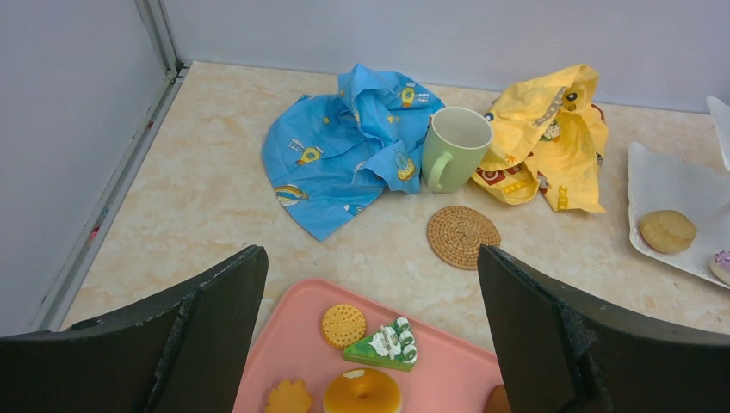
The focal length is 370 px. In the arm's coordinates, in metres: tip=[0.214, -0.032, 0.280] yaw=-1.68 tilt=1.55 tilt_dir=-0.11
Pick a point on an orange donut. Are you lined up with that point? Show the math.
Orange donut: at (363, 391)
Going straight down, the gripper lands at: (340, 391)
Offset right in the image ≈ 0.021 m
Offset up in the image ≈ 0.001 m
Image right, in the arm's axes = (cos(yaw), sin(yaw)) = (cos(-1.68), sin(-1.68)) = (-0.109, -0.994)
Image up, in the arm's axes = (-sin(yaw), cos(yaw)) = (0.994, -0.109)
Move = offset right × image right + offset up × image up = 0.021 × (-0.109, -0.994) + 0.001 × (0.994, -0.109) = (-0.001, -0.021) m
Goal = tip + move = (0.214, -0.032) + (-0.001, -0.021) = (0.213, -0.053) m
Distance to move = √((-0.001)² + (-0.021)²) = 0.021 m
Lined up (within 0.02 m)? 0.021 ≥ 0.02, so no
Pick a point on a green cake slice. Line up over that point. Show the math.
Green cake slice: at (386, 348)
Going straight down, the gripper lands at: (340, 391)
Offset right in the image ≈ 0.043 m
Offset up in the image ≈ 0.040 m
Image right, in the arm's axes = (cos(yaw), sin(yaw)) = (cos(-1.68), sin(-1.68)) = (-0.109, -0.994)
Image up, in the arm's axes = (-sin(yaw), cos(yaw)) = (0.994, -0.109)
Move = offset right × image right + offset up × image up = 0.043 × (-0.109, -0.994) + 0.040 × (0.994, -0.109) = (0.035, -0.047) m
Goal = tip + move = (0.214, -0.032) + (0.035, -0.047) = (0.249, -0.079) m
Distance to move = √(0.035² + (-0.047)²) = 0.059 m
Lined up already (within 0.02 m)? 0.059 ≥ 0.02, so no
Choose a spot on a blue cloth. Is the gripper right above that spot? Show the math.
Blue cloth: at (343, 145)
Going straight down, the gripper lands at: (340, 391)
Offset right in the image ≈ -0.014 m
Offset up in the image ≈ 0.336 m
Image right, in the arm's axes = (cos(yaw), sin(yaw)) = (cos(-1.68), sin(-1.68)) = (-0.109, -0.994)
Image up, in the arm's axes = (-sin(yaw), cos(yaw)) = (0.994, -0.109)
Move = offset right × image right + offset up × image up = -0.014 × (-0.109, -0.994) + 0.336 × (0.994, -0.109) = (0.336, -0.023) m
Goal = tip + move = (0.214, -0.032) + (0.336, -0.023) = (0.550, -0.055) m
Distance to move = √(0.336² + (-0.023)²) = 0.337 m
Lined up (within 0.02 m)? 0.337 ≥ 0.02, so no
